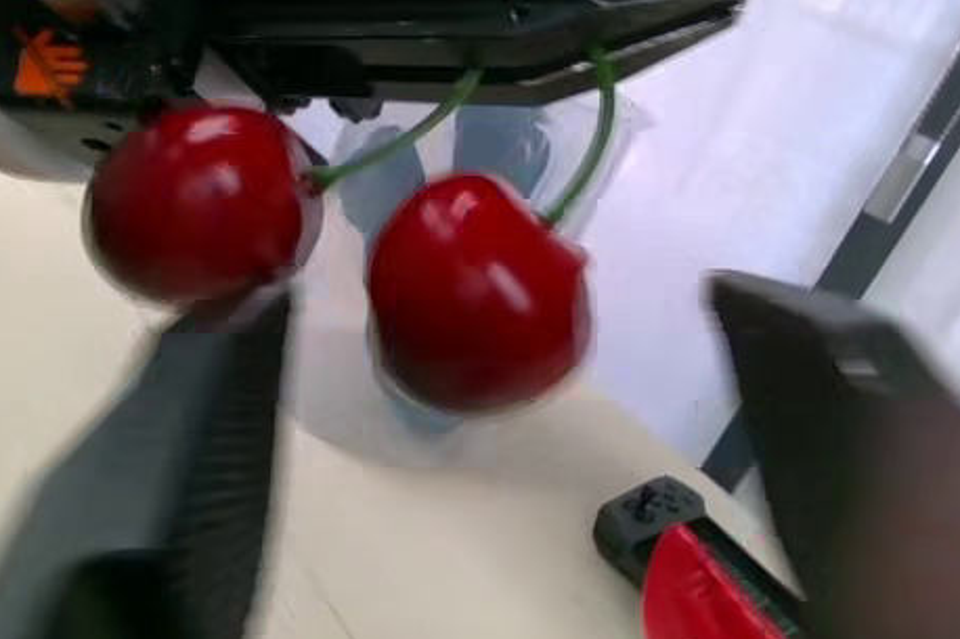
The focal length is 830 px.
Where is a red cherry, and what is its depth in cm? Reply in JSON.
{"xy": [478, 294], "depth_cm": 9.4}
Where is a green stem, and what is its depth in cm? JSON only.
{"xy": [600, 59], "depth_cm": 10.3}
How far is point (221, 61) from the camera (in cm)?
12.3
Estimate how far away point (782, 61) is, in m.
0.772
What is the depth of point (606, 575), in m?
0.490
